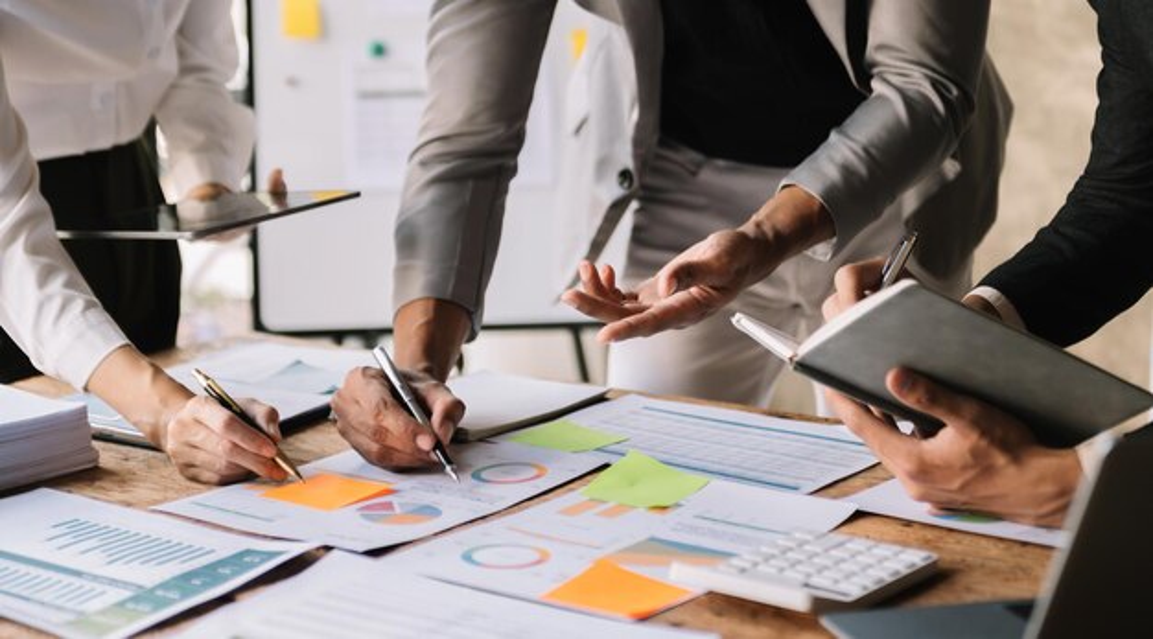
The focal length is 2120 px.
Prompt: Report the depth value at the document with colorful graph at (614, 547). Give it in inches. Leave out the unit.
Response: 49.9

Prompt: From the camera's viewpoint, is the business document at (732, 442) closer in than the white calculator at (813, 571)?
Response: No.

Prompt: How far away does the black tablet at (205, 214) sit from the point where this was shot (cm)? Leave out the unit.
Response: 159.8

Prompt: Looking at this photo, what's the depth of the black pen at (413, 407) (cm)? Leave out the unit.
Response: 145.9

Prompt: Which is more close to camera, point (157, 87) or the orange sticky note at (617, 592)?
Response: orange sticky note at (617, 592)

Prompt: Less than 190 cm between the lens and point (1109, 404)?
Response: Yes.

